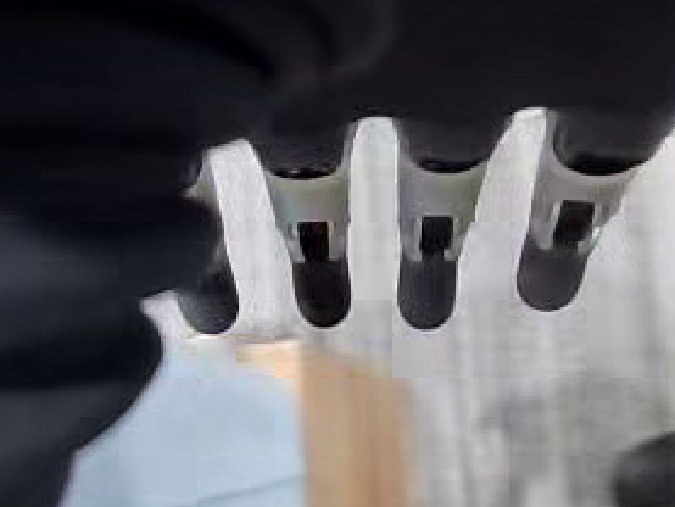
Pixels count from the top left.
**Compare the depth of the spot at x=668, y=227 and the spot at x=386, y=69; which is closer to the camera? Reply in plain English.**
The spot at x=386, y=69 is closer to the camera.

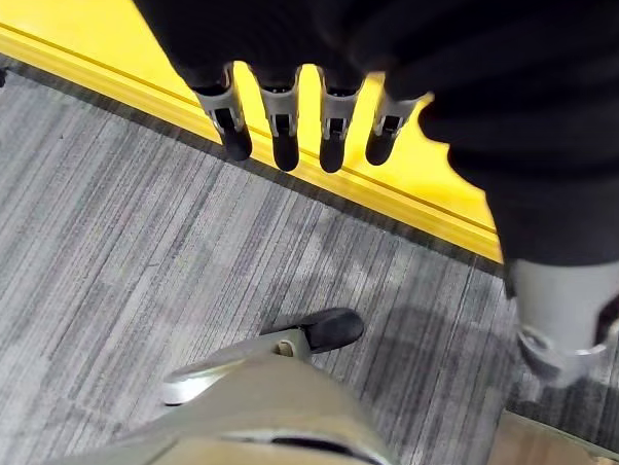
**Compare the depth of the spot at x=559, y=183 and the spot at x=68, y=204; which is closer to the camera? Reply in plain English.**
The spot at x=559, y=183 is closer to the camera.

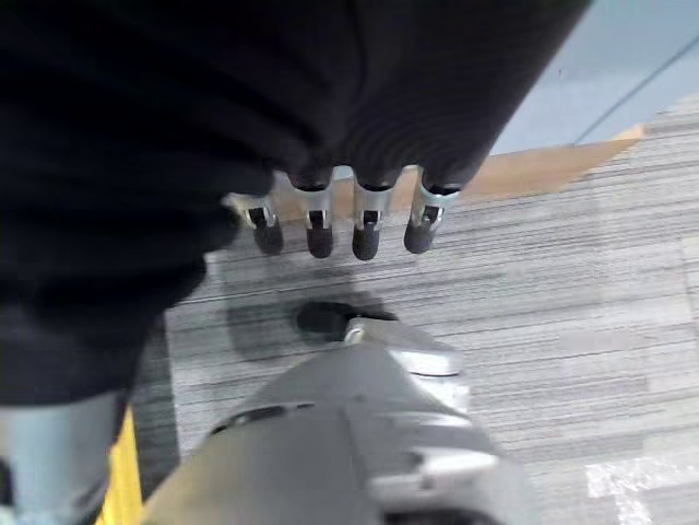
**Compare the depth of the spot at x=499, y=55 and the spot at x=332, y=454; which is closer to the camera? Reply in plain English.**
The spot at x=499, y=55 is closer to the camera.

